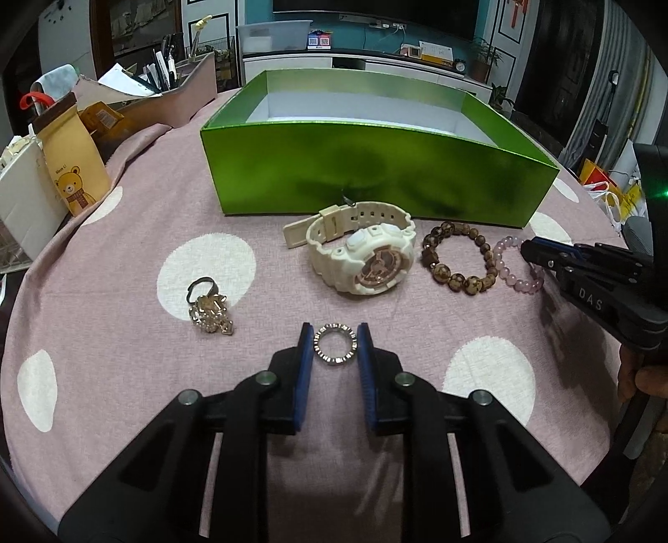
[request] what is distance of point <329, 80> to the camera
[reply] 26.3 centimeters
[request] Which sits in front relative to the camera, point <233, 395> or point <309, 406>?
[reply] Point <233, 395>
[request] how far apart point <496, 126> and point <309, 406>
[reply] 31.9 centimeters
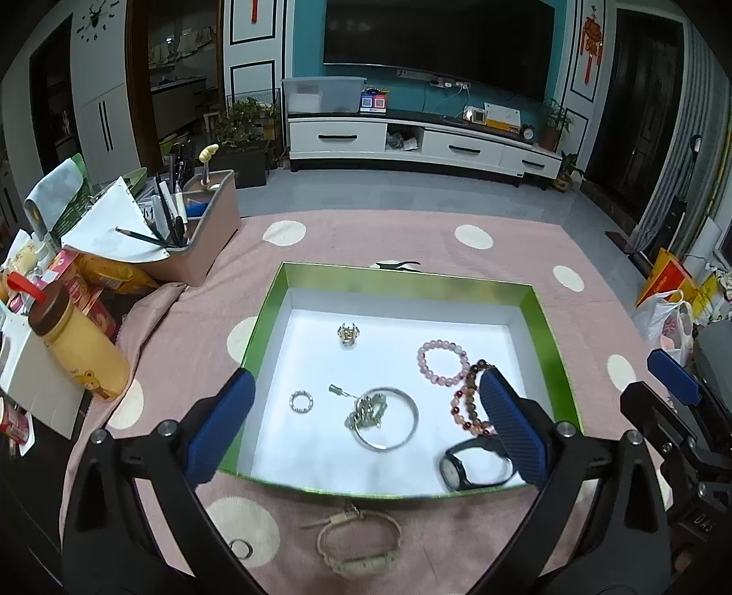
[request] what is distance of point <600, 374> to the camera
[reply] 27.2 centimeters
[request] Which sits in front relative to the camera, point <365, 353> or point <419, 74>?
[reply] Point <365, 353>
[request] how far apart point <400, 375> and point <600, 374>
[reply] 28.9 centimeters
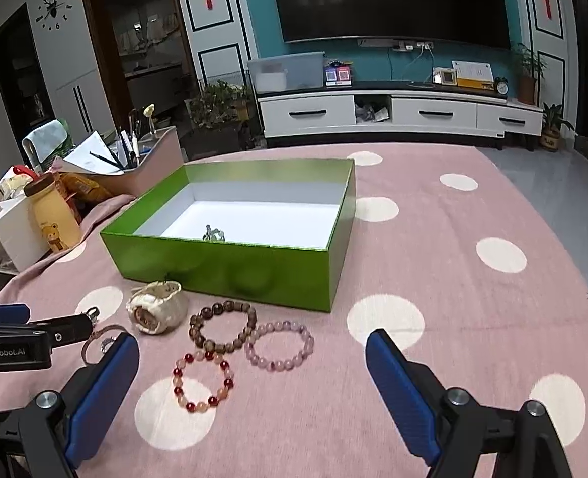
[request] what is distance of point <34, 203> to the camera
[reply] 38.6 centimeters
[request] Which sits in front relative to the camera, point <457, 175> or point <155, 2>?
[reply] Point <457, 175>
[request] how far apart point <151, 196> and point <457, 175>
[reply] 51.9 centimeters
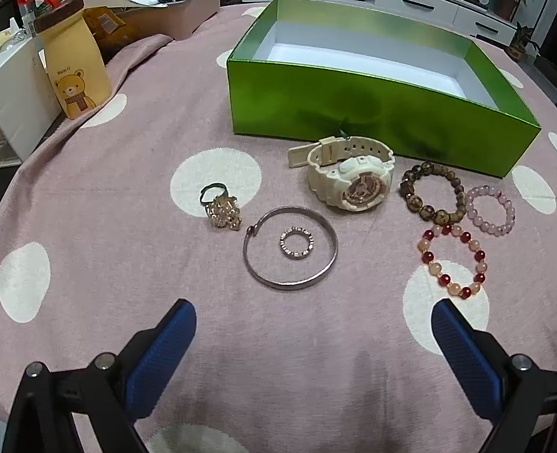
[request] what is distance of point <514, 300> to the camera
[reply] 16.5 centimeters
[request] Which sits in front relative to the camera, point <94, 128> or point <378, 309>?
[reply] Point <378, 309>
[request] how far apart point <378, 309> and point <127, 329>
[reply] 15.9 centimeters
